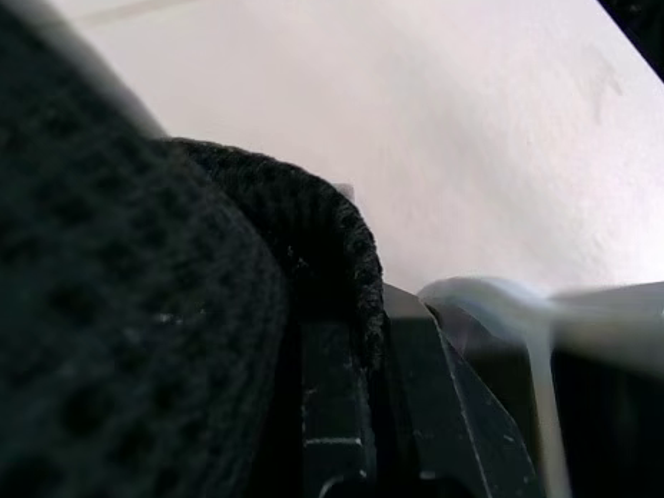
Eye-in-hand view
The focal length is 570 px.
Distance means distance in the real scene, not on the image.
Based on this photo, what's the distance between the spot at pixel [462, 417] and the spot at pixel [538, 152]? 36.1 cm
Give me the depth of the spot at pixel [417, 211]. 29.1 cm
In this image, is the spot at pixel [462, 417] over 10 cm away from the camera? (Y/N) N
